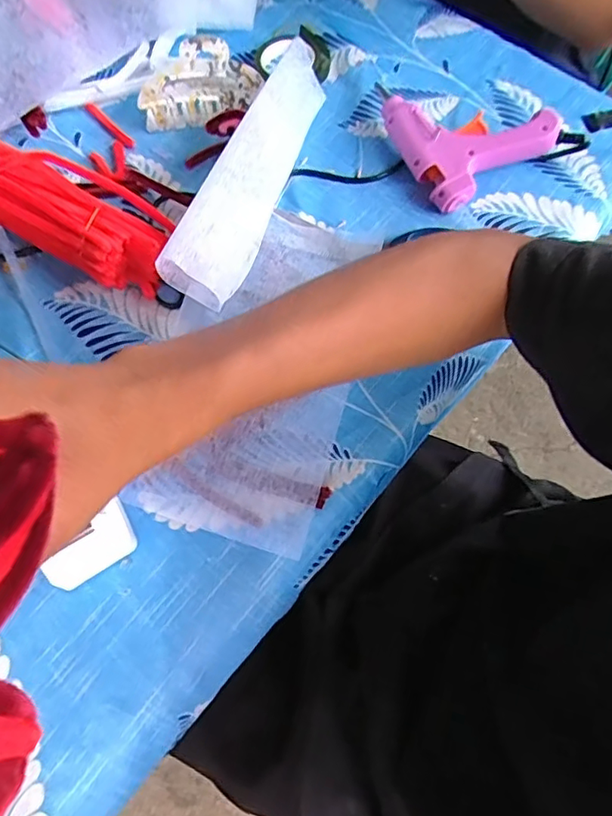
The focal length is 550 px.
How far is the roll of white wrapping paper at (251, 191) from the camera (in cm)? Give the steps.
Edges: (313, 53), (171, 288)
Actual size ≈ 19.8 cm
Size in pixels = √((313 - 171)² + (288 - 53)²) = 275 px
Depth = focal length · actual size / size in pixels = 550 · 19.8 / 275 = 39.6 cm
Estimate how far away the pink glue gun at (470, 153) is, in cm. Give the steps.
Edges: (382, 118), (587, 145)
Actual size ≈ 16.6 cm
Size in pixels = √((587 - 382)² + (145 - 118)²) = 207 px
Depth = focal length · actual size / size in pixels = 550 · 16.6 / 207 = 44.1 cm
